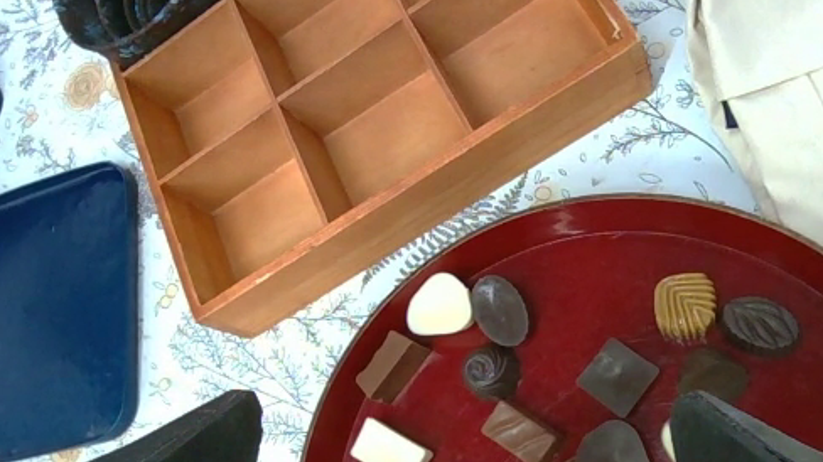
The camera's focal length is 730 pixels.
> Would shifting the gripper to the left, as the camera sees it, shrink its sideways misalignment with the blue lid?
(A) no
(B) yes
B
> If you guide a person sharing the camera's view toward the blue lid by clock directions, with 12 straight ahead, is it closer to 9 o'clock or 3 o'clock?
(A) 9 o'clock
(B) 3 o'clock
A
